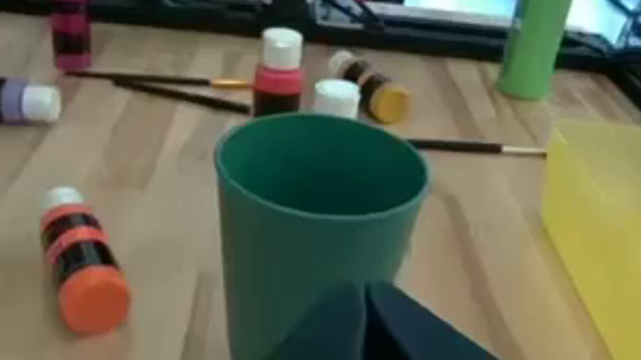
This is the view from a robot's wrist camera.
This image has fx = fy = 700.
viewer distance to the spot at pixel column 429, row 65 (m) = 0.746
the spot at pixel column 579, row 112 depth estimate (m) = 0.680
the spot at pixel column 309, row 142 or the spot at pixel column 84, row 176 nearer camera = spot at pixel column 309, row 142
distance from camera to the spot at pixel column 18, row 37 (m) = 0.678
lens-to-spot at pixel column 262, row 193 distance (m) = 0.320
